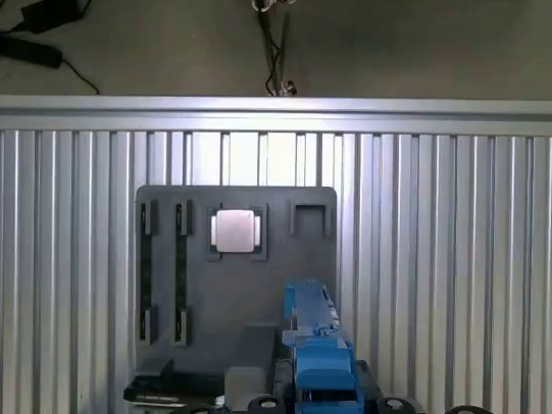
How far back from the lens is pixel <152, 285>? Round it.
Its depth is about 0.41 m.
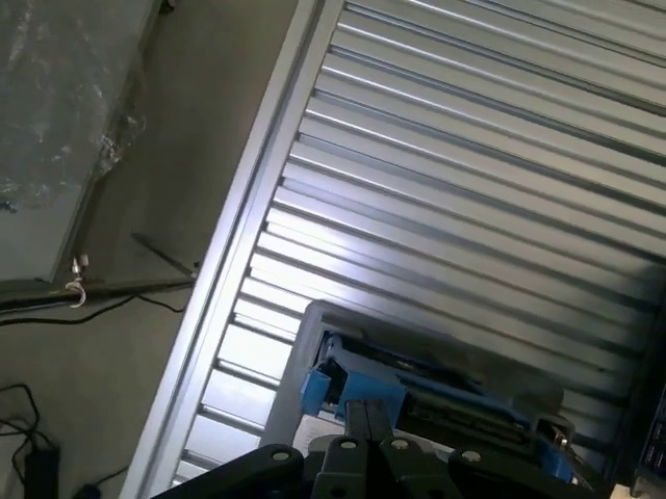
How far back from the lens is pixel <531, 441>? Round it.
Its depth is about 0.17 m.
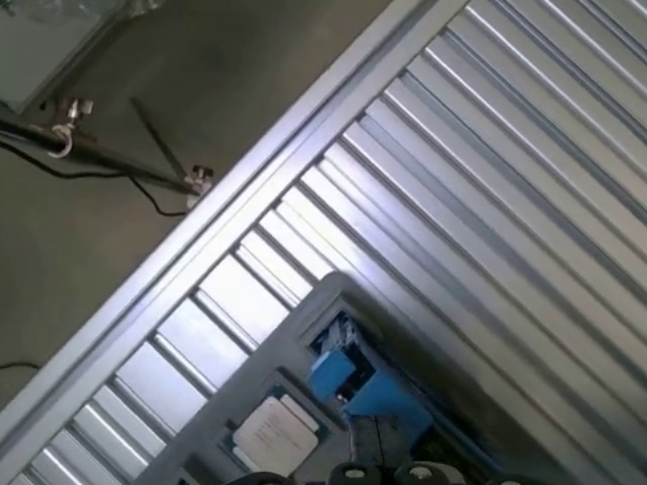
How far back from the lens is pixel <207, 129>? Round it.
Its depth is about 1.21 m.
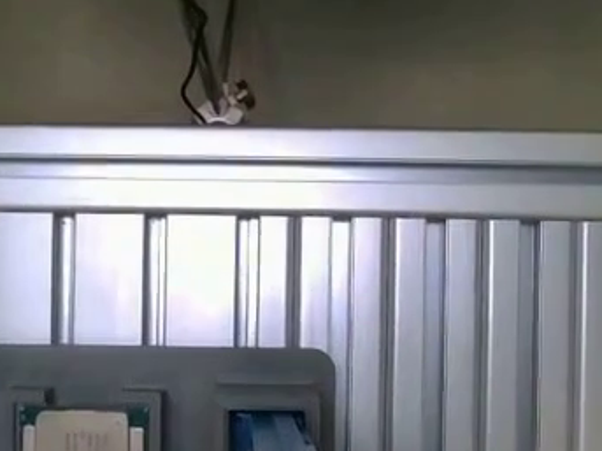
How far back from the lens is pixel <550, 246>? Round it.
Its depth is about 0.30 m.
